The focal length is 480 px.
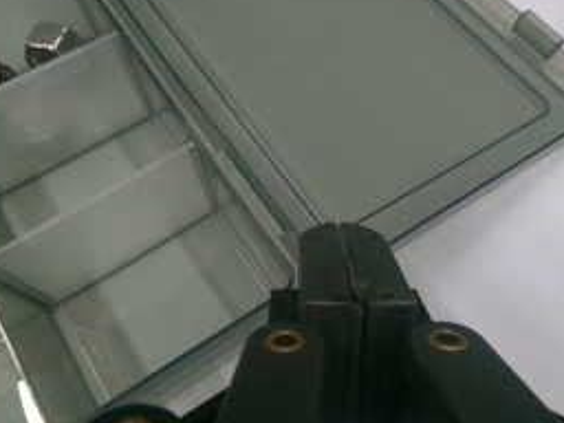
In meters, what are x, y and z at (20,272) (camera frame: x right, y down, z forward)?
(-0.071, 0.017, 0.131)

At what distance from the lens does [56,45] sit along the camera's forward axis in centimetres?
17.7

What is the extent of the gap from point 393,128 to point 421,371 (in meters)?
0.134

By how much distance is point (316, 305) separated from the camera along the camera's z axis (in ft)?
0.252

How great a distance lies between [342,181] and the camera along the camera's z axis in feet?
0.575

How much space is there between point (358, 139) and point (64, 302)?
11.7cm

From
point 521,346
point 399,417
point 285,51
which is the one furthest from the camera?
point 285,51

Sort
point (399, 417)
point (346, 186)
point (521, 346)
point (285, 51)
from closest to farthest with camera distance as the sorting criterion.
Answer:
point (399, 417)
point (521, 346)
point (346, 186)
point (285, 51)

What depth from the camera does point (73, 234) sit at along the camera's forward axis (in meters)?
0.132

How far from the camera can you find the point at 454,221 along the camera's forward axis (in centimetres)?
16.7

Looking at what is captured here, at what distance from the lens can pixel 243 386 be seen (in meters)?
0.061

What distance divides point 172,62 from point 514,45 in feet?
0.463

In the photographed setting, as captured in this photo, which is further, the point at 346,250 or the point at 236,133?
the point at 236,133

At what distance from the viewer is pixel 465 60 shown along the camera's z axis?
0.197 m

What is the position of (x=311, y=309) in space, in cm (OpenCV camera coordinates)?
(0.5, 1.6, 7.7)

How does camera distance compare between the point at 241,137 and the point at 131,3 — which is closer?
the point at 241,137

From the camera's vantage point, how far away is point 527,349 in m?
0.148

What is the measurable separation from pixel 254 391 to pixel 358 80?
0.518 ft

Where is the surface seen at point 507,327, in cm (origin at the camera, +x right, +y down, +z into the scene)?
(7.3, 3.8, 15.1)

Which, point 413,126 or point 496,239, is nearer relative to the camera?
point 496,239

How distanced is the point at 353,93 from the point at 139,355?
12.5cm

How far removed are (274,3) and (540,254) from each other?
149mm

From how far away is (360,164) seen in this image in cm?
17.8
